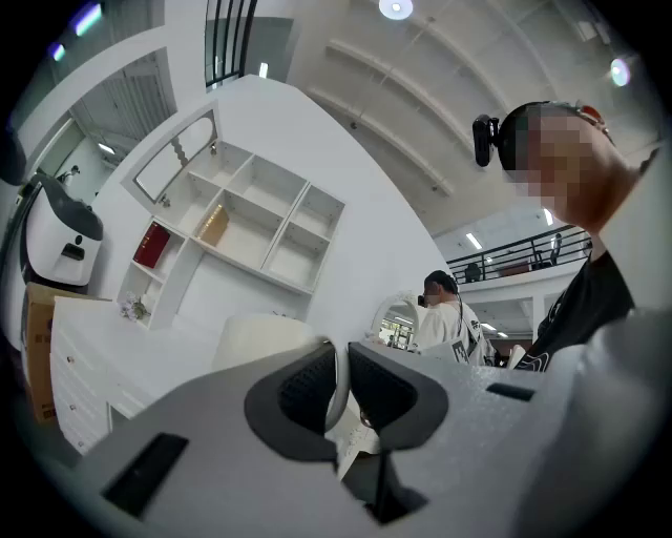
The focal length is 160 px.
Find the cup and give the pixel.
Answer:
(263, 337)

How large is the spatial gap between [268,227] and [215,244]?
34.4 cm

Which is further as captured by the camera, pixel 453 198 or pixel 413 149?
pixel 453 198

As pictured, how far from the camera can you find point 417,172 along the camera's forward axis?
3944 mm

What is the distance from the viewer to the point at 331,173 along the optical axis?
1.289 m

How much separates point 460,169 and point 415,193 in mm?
1519

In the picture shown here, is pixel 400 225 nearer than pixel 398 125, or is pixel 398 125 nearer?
pixel 400 225

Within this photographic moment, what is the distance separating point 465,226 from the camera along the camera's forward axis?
395.9 cm

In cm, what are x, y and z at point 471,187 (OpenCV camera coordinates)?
(385.4, -229.8, 345.2)

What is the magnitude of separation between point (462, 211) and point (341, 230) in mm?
4882

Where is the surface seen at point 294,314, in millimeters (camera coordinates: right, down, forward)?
(-267, 294, 946)

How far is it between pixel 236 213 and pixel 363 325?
1.187 meters

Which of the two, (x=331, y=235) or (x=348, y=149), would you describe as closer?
(x=331, y=235)

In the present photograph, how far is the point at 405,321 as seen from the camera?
1.310m

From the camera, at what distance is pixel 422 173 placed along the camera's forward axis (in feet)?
12.790

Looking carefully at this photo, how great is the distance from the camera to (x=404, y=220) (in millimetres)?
1567

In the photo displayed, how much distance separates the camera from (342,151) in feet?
4.681

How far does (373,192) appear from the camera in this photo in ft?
4.769
